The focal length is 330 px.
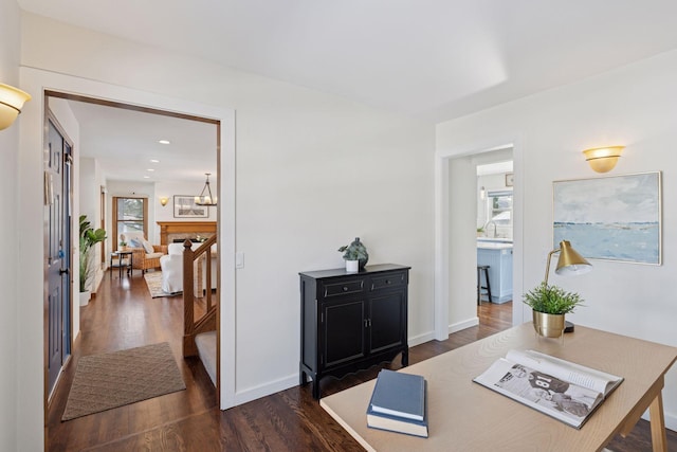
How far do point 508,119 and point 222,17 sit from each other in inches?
104

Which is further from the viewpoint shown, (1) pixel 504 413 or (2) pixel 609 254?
(2) pixel 609 254

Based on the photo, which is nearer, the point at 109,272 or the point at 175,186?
the point at 109,272

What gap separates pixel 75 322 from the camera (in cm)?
374

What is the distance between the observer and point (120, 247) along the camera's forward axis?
9.11 metres

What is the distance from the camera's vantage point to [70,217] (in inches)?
138

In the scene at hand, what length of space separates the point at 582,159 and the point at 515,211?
667 mm

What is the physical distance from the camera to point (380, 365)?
3184mm

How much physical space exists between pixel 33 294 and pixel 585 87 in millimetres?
4025

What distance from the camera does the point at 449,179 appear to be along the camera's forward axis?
3.98 metres

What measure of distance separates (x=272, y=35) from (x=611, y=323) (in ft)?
10.4

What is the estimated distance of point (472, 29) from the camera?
194cm

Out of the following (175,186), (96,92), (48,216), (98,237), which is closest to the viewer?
(96,92)

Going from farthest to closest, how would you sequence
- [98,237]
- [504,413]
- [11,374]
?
1. [98,237]
2. [11,374]
3. [504,413]

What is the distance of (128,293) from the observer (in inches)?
237

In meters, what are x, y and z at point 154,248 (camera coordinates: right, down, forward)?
(-5.04, 0.61, 9.01)

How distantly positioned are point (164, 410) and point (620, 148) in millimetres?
3845

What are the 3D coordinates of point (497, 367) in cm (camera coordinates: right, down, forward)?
(68, 60, 140)

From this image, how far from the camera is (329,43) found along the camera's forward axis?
2135mm

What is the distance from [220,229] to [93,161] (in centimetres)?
518

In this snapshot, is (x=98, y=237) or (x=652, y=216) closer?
(x=652, y=216)

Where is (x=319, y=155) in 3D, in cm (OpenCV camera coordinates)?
(-17, -63, 294)

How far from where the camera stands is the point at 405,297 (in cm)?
316
